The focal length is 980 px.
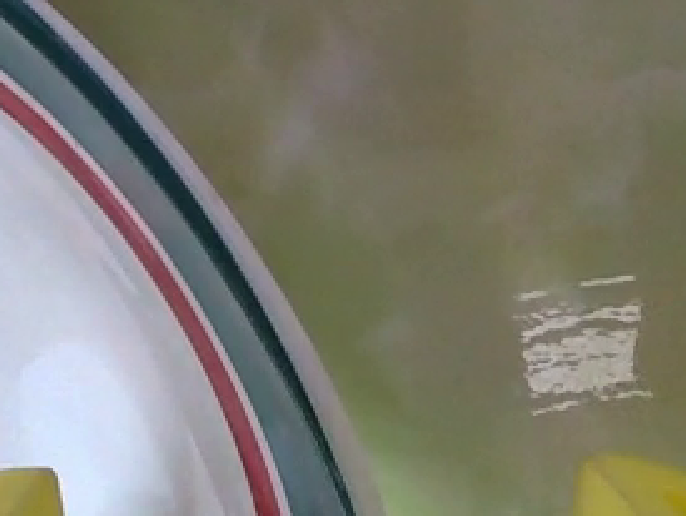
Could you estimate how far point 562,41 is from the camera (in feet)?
0.32

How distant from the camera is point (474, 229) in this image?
0.11 meters

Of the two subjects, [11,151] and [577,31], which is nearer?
[577,31]

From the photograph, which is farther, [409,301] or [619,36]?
[409,301]

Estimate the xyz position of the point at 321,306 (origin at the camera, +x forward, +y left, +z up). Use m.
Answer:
(0.124, 0.003, -0.006)

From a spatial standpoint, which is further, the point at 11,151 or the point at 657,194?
the point at 11,151

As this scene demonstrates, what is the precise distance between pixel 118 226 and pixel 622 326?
59 mm

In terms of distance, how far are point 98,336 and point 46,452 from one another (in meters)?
0.03

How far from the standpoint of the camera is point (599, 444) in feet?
0.38

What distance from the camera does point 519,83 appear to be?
10.2 cm

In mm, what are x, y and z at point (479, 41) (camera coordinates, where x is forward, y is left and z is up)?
(102, -14, 23)

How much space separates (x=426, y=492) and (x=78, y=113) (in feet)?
0.21

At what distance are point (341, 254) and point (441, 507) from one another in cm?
3.5

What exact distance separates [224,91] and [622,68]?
4.8 centimetres

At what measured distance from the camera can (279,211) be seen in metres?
0.12

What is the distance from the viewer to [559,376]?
11.4 cm

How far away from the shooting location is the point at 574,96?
100mm

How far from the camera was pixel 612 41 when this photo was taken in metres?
0.10

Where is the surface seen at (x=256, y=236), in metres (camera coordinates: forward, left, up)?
(0.125, 0.011, 0.003)

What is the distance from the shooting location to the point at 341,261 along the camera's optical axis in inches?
4.75
